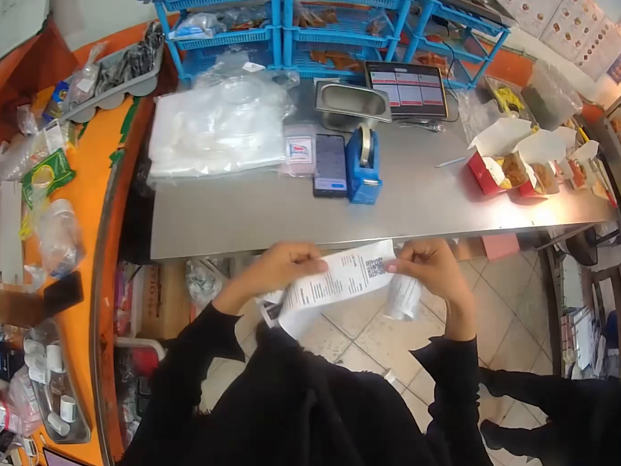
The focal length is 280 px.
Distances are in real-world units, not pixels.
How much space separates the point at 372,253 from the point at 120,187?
0.66 metres

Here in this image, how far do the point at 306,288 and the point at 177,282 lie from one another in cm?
87.8

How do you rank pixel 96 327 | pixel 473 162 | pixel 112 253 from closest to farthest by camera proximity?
pixel 96 327 → pixel 112 253 → pixel 473 162

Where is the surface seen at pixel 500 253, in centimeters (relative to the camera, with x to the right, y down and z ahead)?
(107.2, 9.8, 130.3)

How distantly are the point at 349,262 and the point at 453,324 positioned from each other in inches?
6.47

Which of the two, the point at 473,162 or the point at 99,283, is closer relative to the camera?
the point at 99,283

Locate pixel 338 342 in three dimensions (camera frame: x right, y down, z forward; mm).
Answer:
(139, 525, 1261)

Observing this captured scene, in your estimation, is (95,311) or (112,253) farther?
(112,253)

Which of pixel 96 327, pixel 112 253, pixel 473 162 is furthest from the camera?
pixel 473 162

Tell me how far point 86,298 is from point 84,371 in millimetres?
174

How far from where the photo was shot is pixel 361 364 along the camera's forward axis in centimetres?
122.5

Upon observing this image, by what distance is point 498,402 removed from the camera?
111.9 cm

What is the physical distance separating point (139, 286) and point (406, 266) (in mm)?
1044

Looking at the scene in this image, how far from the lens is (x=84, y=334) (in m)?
0.43

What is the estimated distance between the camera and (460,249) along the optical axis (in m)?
2.65

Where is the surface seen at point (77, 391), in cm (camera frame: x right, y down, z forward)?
(-53.7, 36.0, 39.0)

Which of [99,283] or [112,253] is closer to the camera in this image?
[99,283]

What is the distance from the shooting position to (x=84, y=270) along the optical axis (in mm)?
495

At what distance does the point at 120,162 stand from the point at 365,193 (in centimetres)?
63.4

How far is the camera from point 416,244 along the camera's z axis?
0.32 meters

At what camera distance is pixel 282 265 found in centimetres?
32.0

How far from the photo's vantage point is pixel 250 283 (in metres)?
0.31

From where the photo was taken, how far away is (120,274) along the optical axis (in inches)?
33.87
